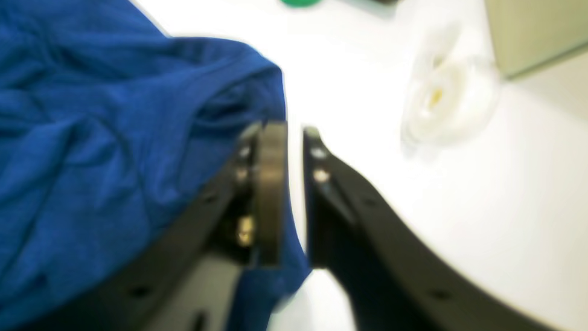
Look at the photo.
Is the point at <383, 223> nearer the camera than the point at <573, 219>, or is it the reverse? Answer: the point at <383, 223>
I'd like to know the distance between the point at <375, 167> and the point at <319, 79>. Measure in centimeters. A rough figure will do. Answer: 8 centimeters
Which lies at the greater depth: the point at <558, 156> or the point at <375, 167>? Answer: the point at <558, 156>
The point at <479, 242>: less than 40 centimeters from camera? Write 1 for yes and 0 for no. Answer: 1
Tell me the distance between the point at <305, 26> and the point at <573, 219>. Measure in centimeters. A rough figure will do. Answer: 29 centimeters
